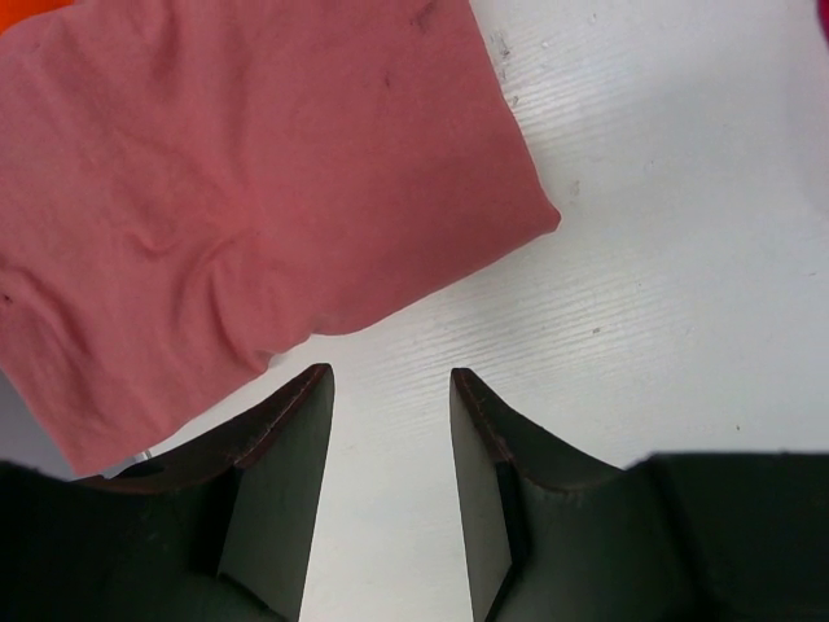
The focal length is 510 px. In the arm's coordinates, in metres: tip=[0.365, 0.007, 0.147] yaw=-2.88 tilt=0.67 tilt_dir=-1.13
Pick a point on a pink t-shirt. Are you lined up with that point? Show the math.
Pink t-shirt: at (237, 178)
Where the gripper would land if lowered vertically: (433, 297)
Gap right in the image ≈ -0.093 m
Gap up in the image ≈ 0.061 m
Image right, in the arm's axes = (cos(yaw), sin(yaw)) = (cos(-2.88), sin(-2.88)) = (-0.966, -0.259)
Image up, in the arm's axes = (-sin(yaw), cos(yaw)) = (0.259, -0.966)
Move = gap right × image right + gap up × image up = -0.093 × (-0.966, -0.259) + 0.061 × (0.259, -0.966) = (0.106, -0.035) m
Target = tip + move = (0.365, 0.007) + (0.106, -0.035) = (0.471, -0.028) m
Distance to move = √(0.106² + (-0.035)²) = 0.112 m
Lined up (within 0.02 m)? 0.112 ≥ 0.02, so no
